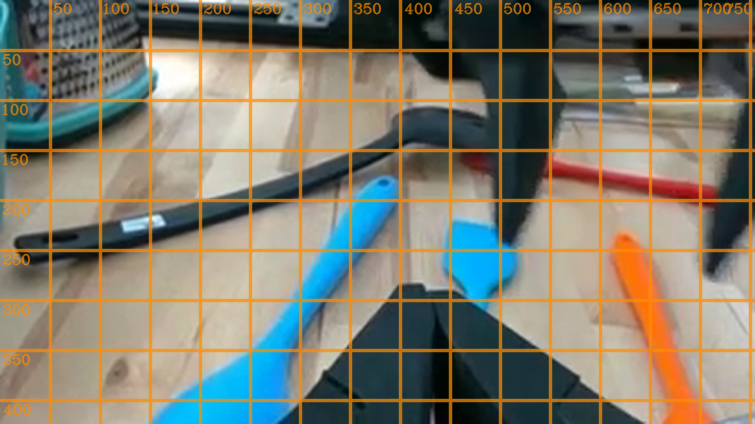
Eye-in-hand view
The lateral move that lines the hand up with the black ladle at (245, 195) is 8.2 cm left.
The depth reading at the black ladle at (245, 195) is 44.1 cm.
